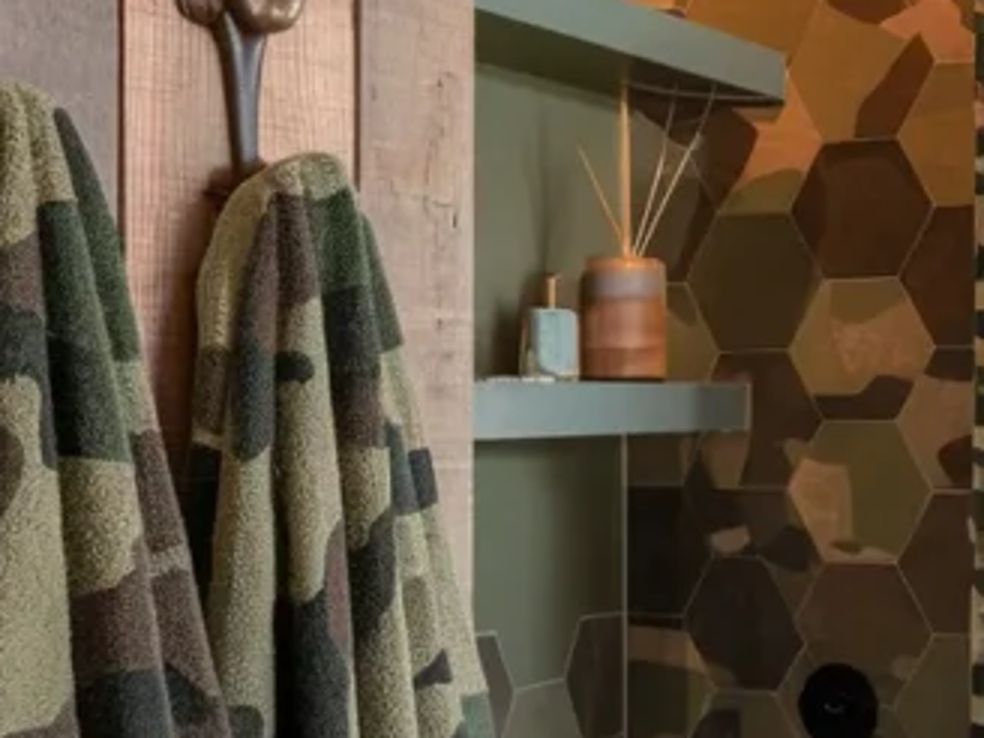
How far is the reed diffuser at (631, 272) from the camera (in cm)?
298.6
